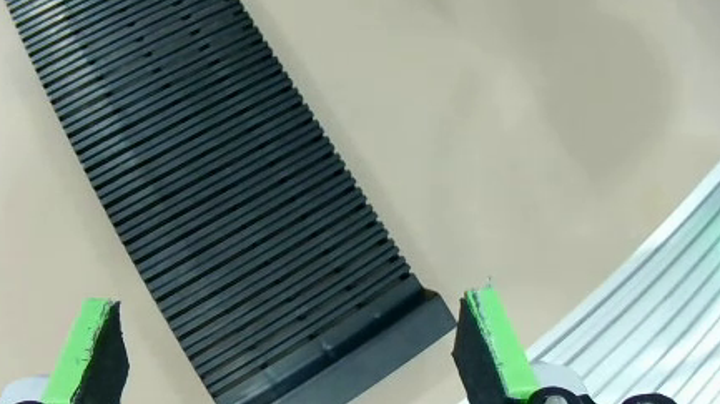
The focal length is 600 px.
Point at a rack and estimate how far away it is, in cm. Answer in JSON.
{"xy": [195, 163], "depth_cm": 45.2}
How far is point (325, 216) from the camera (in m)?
0.453
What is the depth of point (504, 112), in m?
0.533
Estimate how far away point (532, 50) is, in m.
0.560
